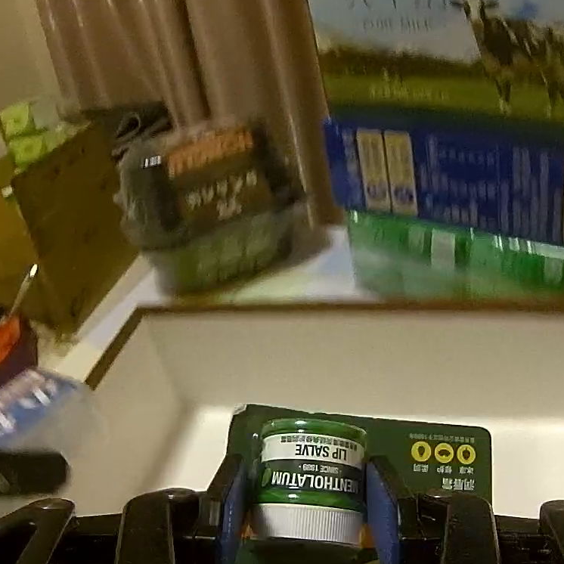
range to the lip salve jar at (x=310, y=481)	12 centimetres.
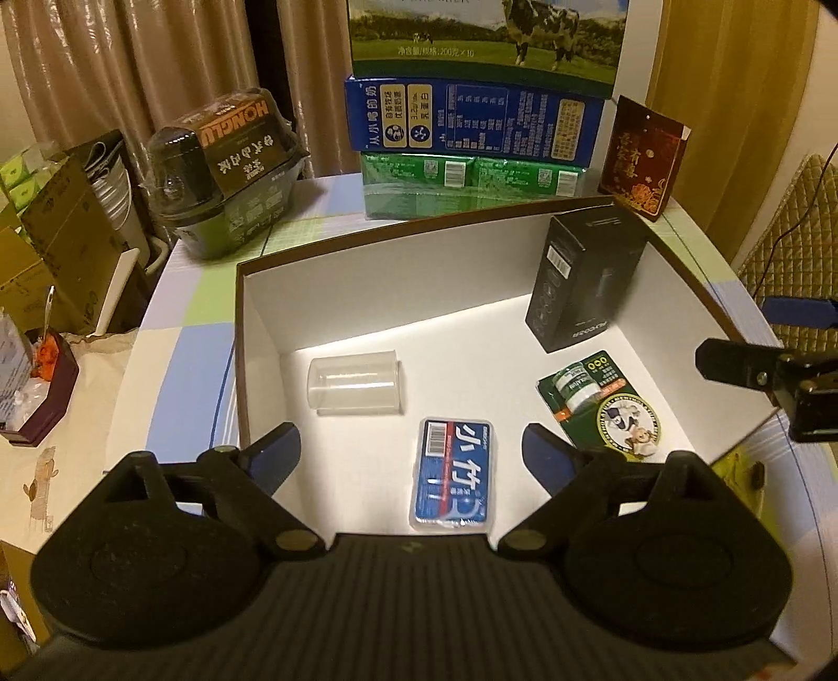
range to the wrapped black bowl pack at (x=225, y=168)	37 centimetres.
